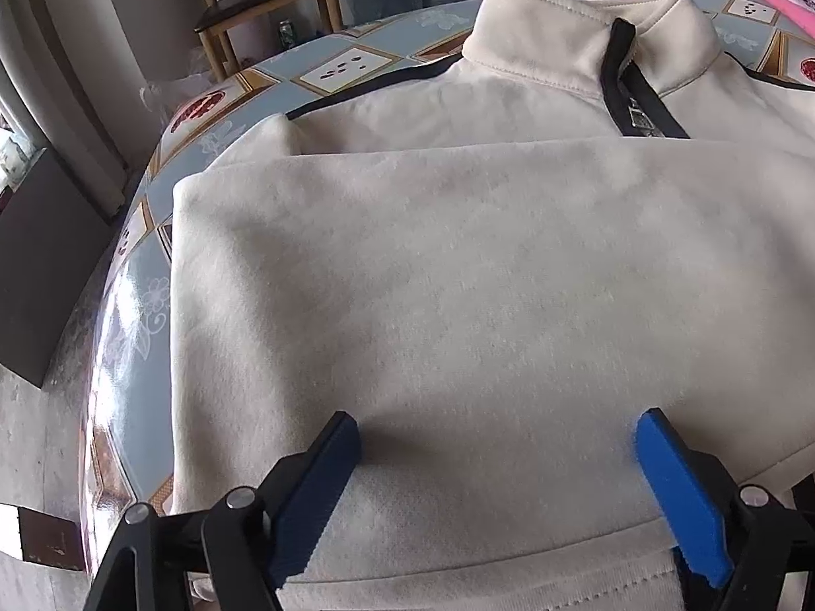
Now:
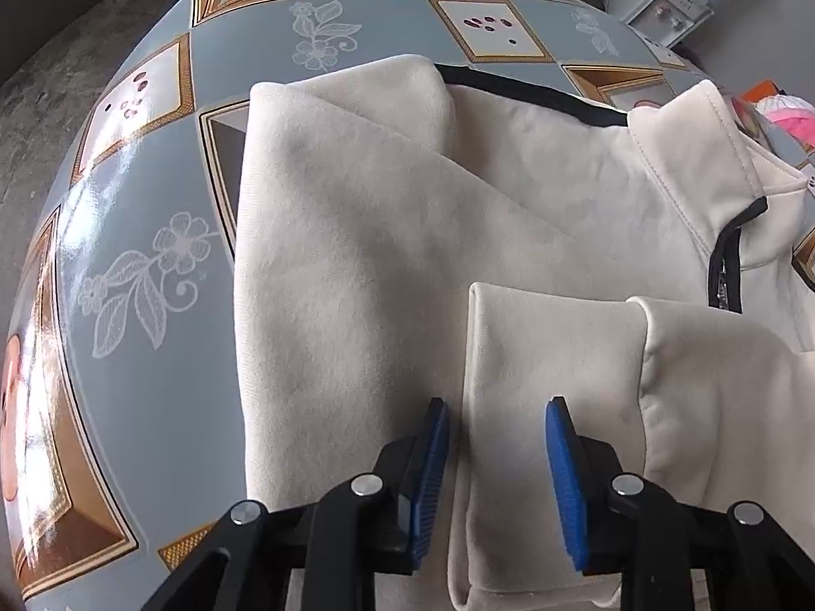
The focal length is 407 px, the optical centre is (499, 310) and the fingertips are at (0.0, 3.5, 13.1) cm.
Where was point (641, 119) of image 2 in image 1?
[468, 43]
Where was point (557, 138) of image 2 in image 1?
[394, 99]
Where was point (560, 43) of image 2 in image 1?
[406, 44]
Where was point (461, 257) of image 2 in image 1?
[311, 205]
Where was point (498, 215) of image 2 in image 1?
[333, 165]
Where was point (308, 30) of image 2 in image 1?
[212, 147]
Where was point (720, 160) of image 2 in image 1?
[545, 19]
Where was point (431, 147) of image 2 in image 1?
[276, 156]
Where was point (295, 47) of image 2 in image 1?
[205, 160]
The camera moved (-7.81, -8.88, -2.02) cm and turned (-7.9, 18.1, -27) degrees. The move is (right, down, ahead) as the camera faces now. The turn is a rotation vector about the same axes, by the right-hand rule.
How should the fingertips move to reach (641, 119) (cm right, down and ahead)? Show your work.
Same point in image 1: (468, 43)
Lens distortion: too large to triangulate
Depth ≈ 20.7 cm
Right of the camera ≈ 8.3 cm
Down from the camera ≈ -11.0 cm
Offset = (right, down, depth) - fingertips = (8.3, -11.0, 20.7) - (0.0, 3.5, 13.1) = (8.3, -14.5, 7.6) cm
Between the fingers? no
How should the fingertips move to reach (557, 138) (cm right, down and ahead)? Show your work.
Same point in image 1: (394, 99)
Lens distortion: too large to triangulate
Depth ≈ 18.9 cm
Right of the camera ≈ 2.9 cm
Down from the camera ≈ -8.6 cm
Offset = (right, down, depth) - fingertips = (2.9, -8.6, 18.9) - (0.0, 3.5, 13.1) = (2.9, -12.1, 5.8) cm
Between the fingers? no
